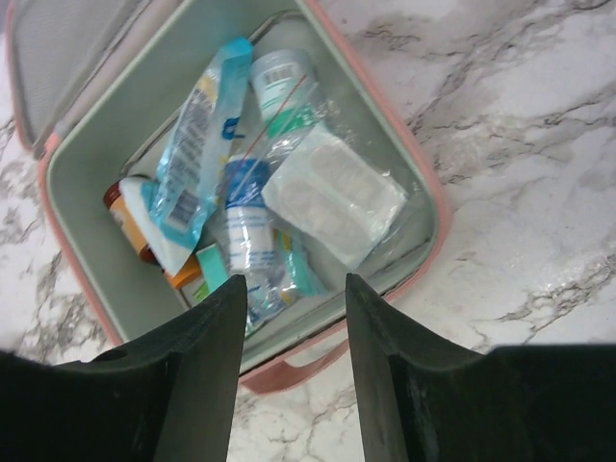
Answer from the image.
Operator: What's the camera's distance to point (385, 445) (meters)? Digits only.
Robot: 0.073
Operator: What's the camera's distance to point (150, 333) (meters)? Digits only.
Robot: 0.090
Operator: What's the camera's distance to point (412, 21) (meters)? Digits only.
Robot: 0.265
